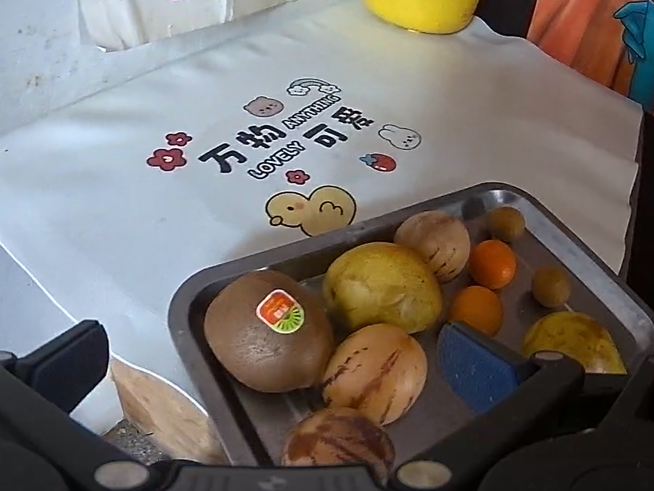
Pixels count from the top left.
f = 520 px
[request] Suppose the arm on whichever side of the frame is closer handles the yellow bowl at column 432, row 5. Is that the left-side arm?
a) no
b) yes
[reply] a)
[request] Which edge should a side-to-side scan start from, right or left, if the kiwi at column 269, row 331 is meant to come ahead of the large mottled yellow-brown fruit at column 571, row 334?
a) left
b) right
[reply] a)
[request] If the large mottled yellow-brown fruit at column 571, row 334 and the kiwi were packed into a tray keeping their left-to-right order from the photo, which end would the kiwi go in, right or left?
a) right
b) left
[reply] b)
